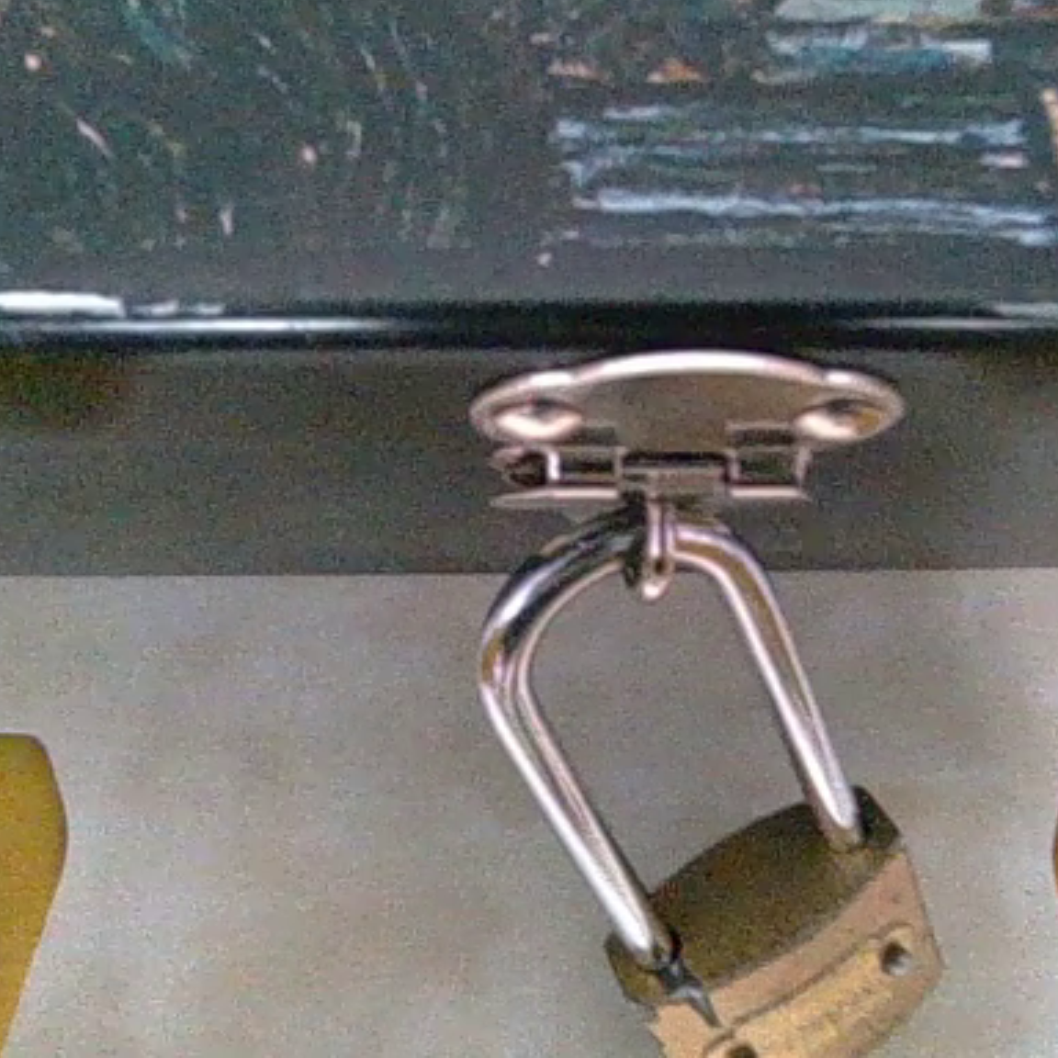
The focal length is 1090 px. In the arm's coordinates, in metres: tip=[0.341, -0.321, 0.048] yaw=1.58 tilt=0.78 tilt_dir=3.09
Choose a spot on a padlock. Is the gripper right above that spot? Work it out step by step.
Padlock: at (778, 935)
Going straight down, the gripper lands at: (561, 801)
Error right in the picture ≈ 0.021 m
Error up in the picture ≈ -0.011 m
Picture right, in the arm's axes = (cos(yaw), sin(yaw)) = (cos(1.58), sin(1.58)) = (-0.009, 1.000)
Picture up, in the arm's axes = (-sin(yaw), cos(yaw)) = (-1.000, -0.009)
Move = error right · picture right + error up · picture up = 0.021 · (-0.009, 1.000) + (-0.011) · (-1.000, -0.009) = (0.011, 0.021) m
Target = tip + move = (0.341, -0.321) + (0.011, 0.021) = (0.352, -0.300) m
Length of the move = √(0.011² + 0.021²) = 0.024 m
Lined up (within 0.02 m)? 0.024 ≥ 0.02, so no
